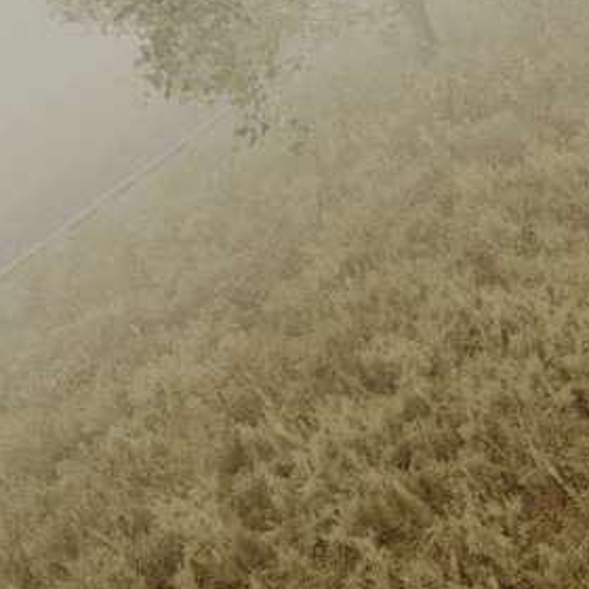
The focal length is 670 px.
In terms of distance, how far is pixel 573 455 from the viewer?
3.82m

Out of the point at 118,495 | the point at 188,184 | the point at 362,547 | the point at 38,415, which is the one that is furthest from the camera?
the point at 188,184

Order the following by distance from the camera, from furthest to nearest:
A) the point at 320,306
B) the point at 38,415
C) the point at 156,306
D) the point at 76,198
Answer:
the point at 76,198, the point at 156,306, the point at 38,415, the point at 320,306

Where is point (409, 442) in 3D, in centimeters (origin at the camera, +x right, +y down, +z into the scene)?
(76, 95, 466)

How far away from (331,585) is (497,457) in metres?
1.31

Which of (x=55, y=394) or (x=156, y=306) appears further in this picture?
(x=156, y=306)

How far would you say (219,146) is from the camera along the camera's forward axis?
529 inches

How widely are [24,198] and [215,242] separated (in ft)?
37.9

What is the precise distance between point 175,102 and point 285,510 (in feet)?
56.3

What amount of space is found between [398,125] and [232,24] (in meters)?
2.71

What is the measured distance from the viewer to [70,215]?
1442cm

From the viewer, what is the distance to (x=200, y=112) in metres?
16.7

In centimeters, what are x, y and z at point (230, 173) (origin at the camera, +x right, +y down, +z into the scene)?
(-108, -207, 1109)

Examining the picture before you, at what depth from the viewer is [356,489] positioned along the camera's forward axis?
14.4 ft

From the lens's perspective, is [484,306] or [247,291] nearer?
[484,306]

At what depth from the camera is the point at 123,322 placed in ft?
28.1

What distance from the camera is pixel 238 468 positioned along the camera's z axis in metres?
5.62

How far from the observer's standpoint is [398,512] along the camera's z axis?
4.35 m

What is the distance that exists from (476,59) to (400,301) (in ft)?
18.7

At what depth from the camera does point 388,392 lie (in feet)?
16.1

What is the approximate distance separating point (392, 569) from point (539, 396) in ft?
4.28

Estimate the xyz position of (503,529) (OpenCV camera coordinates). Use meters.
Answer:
(1.10, 1.20, 3.73)
